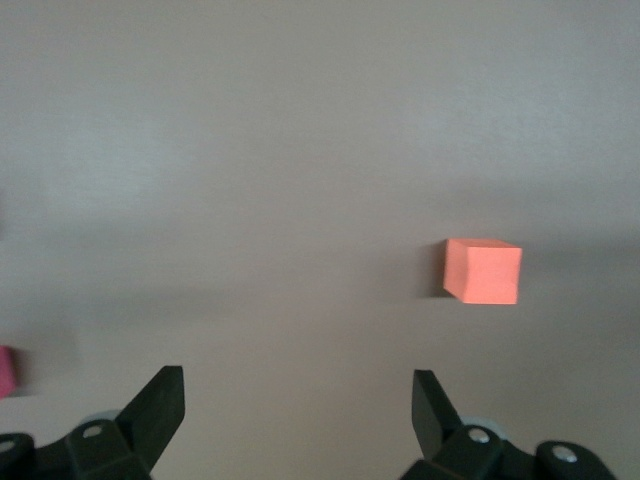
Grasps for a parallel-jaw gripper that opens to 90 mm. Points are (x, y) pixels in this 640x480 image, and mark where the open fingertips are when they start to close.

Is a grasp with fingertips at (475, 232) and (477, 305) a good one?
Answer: Yes

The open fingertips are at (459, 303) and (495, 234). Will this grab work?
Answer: Yes

